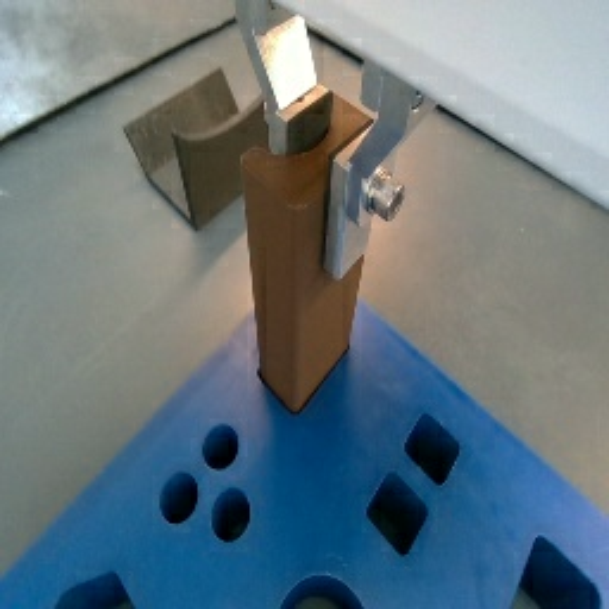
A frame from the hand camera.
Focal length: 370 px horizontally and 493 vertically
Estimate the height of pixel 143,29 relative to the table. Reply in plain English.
Measured up from the table, pixel 143,29 is at 1.0 in.

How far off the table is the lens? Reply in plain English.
The lens's height over the table is 9.3 in.

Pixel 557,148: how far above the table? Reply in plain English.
Relative to the table, the height of pixel 557,148 is 7.8 in.

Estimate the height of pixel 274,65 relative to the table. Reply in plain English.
Measured up from the table, pixel 274,65 is at 7.0 in.

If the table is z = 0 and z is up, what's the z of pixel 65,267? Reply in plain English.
Pixel 65,267 is 0.0 in above the table.

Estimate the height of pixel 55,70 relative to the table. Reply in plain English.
Pixel 55,70 is 1.1 in above the table.

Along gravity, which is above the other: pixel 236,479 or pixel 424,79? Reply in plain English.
The one that's higher is pixel 424,79.

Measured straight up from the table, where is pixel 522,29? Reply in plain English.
Relative to the table, the height of pixel 522,29 is 8.2 in.

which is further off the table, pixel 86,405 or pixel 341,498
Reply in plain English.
The one that's higher is pixel 341,498.

